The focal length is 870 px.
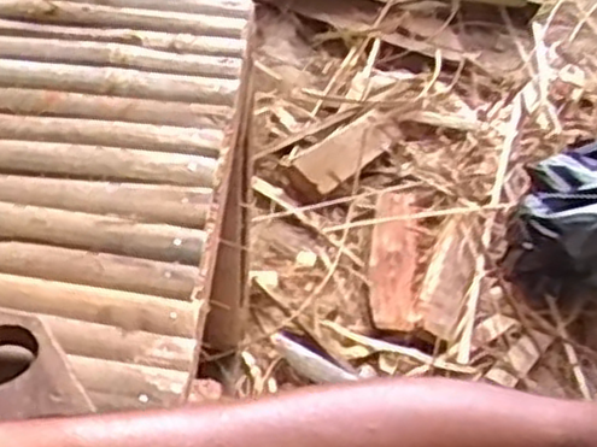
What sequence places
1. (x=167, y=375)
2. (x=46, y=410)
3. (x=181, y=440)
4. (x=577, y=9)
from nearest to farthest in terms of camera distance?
(x=181, y=440), (x=46, y=410), (x=167, y=375), (x=577, y=9)

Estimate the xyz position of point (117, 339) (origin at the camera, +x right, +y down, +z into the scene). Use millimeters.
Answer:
(-102, 66, 493)

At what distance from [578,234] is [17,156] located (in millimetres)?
746

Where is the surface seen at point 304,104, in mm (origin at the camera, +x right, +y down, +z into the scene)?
(8, -176, 1295)

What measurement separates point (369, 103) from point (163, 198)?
2.569 ft

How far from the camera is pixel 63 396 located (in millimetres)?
438

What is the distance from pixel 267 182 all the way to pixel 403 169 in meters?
0.195

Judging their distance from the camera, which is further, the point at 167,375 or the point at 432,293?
the point at 432,293

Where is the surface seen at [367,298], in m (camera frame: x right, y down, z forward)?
(0.080, 0.089, 1.108)

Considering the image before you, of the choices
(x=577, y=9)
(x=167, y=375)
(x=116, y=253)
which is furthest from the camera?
(x=577, y=9)

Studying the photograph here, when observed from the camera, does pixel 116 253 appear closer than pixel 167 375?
No

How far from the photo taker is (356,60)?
4.470ft

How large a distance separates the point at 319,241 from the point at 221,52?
0.498m

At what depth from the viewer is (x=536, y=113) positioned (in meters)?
1.371

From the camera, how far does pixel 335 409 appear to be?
360 mm

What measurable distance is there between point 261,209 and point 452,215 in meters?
0.246

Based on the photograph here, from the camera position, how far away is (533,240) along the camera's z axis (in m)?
1.124

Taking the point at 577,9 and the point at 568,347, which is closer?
the point at 568,347

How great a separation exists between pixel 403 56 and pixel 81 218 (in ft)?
3.086

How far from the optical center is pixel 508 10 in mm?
1483

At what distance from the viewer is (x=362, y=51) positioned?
137.3cm

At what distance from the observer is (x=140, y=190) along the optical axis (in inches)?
22.21

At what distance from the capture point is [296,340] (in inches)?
40.73
